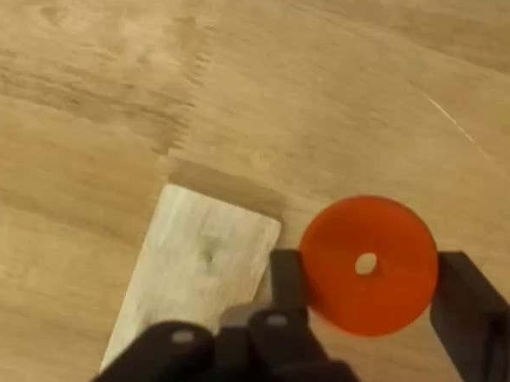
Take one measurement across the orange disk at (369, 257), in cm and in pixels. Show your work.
True span ~ 3.7 cm
Edge pixels: (358, 196), (383, 334)
Span in pixels = sqrt((383 - 358)**2 + (334 - 196)**2) = 140 px
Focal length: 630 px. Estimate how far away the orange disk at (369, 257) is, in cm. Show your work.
Depth = focal length * true span / span in pixels = 630 * 3.7 / 140 = 16.6 cm
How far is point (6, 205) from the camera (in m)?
0.28
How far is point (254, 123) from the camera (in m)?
0.27
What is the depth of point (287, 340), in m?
0.12
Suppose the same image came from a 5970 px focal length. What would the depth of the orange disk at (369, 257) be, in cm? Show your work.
Depth = focal length * true span / span in pixels = 5970 * 3.7 / 140 = 157.8 cm
